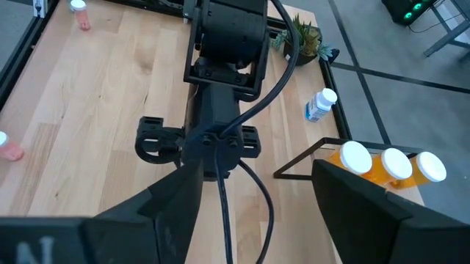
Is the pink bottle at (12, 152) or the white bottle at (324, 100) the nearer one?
The pink bottle
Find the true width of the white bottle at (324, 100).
49 mm
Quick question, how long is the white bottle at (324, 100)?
92 mm
